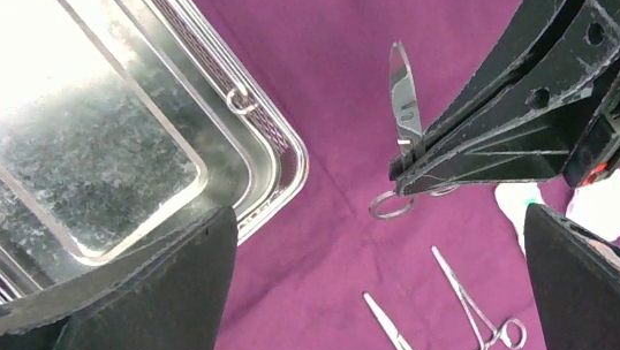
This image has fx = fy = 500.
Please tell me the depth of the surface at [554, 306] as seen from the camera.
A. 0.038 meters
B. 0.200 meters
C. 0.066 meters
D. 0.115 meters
D. 0.115 meters
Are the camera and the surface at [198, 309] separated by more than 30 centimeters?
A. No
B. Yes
A. No
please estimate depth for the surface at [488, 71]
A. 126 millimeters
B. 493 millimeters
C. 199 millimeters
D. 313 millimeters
C. 199 millimeters
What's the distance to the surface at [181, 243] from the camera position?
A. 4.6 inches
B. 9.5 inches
A. 4.6 inches
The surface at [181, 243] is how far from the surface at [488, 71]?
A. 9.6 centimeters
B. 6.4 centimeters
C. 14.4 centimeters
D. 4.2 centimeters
C. 14.4 centimeters
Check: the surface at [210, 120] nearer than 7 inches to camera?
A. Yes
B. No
B. No
